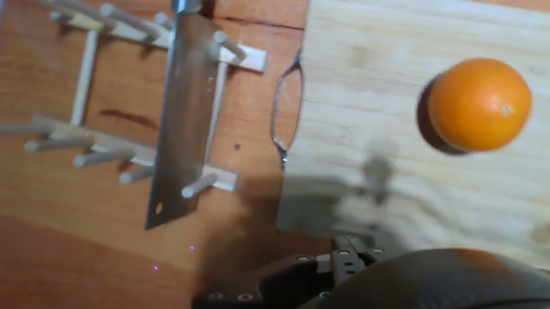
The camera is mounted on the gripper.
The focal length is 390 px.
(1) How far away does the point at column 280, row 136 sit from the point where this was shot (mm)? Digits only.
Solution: 393
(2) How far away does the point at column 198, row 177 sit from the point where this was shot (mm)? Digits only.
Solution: 379
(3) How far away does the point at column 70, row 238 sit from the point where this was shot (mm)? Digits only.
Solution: 418
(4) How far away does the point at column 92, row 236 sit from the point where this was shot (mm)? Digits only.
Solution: 416
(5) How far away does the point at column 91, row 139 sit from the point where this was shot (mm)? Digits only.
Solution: 384
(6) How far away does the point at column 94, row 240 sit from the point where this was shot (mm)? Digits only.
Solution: 417
